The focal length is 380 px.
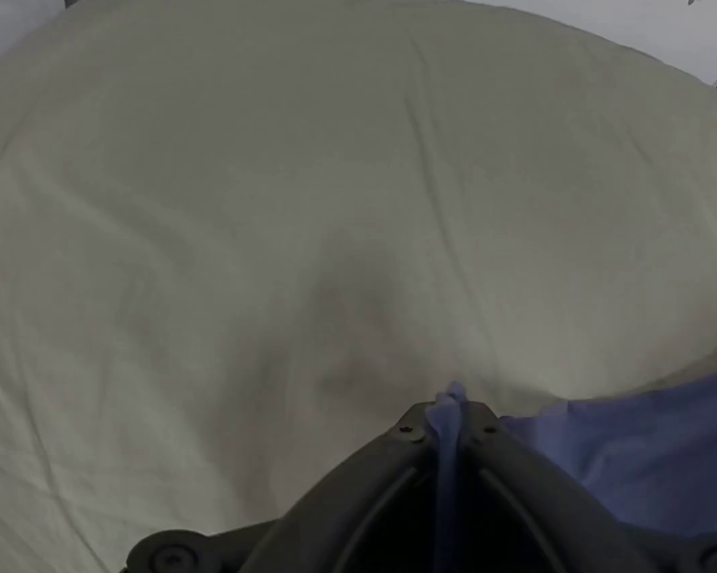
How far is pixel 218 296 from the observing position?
21.3 centimetres

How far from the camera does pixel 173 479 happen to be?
16.2 cm

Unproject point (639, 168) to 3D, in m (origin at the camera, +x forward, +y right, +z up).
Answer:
(0.299, 0.278, 0.116)

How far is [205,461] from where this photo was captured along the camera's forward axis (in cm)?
16.7

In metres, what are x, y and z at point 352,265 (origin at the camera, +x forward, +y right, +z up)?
(0.226, -0.004, 0.012)

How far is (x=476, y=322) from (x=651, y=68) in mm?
733

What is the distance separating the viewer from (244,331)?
203 mm

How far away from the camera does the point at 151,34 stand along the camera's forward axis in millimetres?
418

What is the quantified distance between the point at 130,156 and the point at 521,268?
310 mm

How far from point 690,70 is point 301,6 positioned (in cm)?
94.8

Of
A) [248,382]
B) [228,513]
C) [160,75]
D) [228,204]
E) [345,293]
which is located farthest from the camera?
[160,75]

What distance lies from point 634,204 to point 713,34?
849 mm

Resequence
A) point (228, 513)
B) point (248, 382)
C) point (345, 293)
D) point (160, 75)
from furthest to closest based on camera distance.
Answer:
point (160, 75) → point (345, 293) → point (248, 382) → point (228, 513)

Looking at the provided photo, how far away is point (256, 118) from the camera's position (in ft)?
0.994

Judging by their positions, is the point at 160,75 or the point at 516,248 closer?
the point at 516,248

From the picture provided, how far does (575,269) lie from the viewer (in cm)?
22.8

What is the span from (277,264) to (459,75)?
0.305 meters

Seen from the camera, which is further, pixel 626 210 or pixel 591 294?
pixel 626 210

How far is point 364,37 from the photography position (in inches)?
16.42

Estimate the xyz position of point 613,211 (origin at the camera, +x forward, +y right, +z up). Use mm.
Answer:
(261, 206, 59)

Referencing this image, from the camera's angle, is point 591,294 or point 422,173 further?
point 422,173

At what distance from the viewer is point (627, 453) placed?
0.154 meters

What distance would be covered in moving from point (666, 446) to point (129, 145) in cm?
43.2
